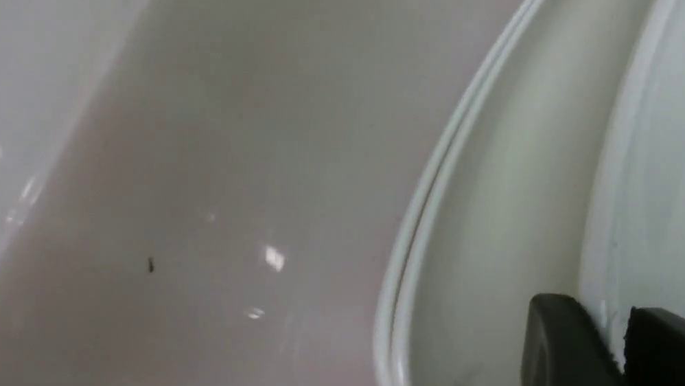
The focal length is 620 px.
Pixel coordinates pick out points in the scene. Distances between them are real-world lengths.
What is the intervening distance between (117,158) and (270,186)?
1.57 inches

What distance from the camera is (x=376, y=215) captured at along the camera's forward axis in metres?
0.186

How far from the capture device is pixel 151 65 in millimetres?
167

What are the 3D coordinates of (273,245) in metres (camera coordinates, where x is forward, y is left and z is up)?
(0.171, 0.019, -0.014)

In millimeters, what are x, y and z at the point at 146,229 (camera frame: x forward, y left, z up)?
(157, 48, -9)

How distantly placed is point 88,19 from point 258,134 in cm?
5.1

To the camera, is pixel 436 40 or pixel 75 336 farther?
pixel 436 40

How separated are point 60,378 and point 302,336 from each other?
5.8 cm

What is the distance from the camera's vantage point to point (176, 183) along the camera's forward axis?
16.3cm

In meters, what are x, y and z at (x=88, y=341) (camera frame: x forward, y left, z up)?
(0.147, 0.058, -0.034)

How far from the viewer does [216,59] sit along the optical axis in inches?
6.90

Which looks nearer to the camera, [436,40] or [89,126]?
[89,126]

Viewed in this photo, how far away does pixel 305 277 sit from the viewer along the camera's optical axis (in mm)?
173

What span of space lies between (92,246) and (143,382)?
0.113 feet

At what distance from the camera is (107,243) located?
0.153 metres

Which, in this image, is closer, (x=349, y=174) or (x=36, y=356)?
(x=36, y=356)

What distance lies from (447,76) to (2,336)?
5.76 inches

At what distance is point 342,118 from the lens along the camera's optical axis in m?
0.188

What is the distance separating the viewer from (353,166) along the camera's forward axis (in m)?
0.186

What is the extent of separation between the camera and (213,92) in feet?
0.567

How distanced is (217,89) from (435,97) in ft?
0.235
